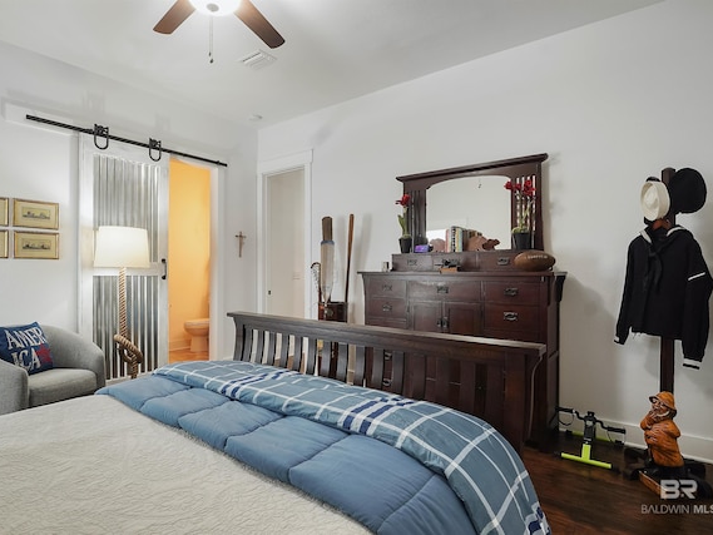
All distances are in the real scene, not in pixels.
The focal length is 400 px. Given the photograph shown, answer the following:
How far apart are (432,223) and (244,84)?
2.23 m

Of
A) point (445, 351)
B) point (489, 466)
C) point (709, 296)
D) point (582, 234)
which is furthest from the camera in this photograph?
point (582, 234)

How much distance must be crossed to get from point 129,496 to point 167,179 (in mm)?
3742

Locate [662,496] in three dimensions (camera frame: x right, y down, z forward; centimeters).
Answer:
(157, 118, 212)

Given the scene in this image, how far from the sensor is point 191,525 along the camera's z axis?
0.84m

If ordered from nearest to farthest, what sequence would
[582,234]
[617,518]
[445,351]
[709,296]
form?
[445,351]
[617,518]
[709,296]
[582,234]

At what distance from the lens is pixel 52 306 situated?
3281 millimetres

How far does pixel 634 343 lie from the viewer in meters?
2.79

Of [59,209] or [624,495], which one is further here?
[59,209]

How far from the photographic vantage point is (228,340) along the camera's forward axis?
4636 millimetres

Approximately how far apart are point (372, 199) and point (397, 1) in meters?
1.80

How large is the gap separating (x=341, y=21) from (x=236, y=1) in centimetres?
93

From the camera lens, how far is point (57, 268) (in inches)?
131

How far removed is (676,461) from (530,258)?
135 cm

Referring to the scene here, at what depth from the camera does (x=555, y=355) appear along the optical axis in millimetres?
2962

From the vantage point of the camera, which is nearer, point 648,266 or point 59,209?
point 648,266

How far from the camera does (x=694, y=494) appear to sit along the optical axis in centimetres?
214

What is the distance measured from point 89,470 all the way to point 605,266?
10.3 ft

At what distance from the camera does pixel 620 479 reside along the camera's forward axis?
230cm

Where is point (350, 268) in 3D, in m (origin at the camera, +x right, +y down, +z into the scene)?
(-0.07, 0.01, 4.26)

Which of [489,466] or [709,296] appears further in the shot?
[709,296]

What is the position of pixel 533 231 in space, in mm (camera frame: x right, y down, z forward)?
(1341, -277, 3100)

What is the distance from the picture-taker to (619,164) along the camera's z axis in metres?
2.86
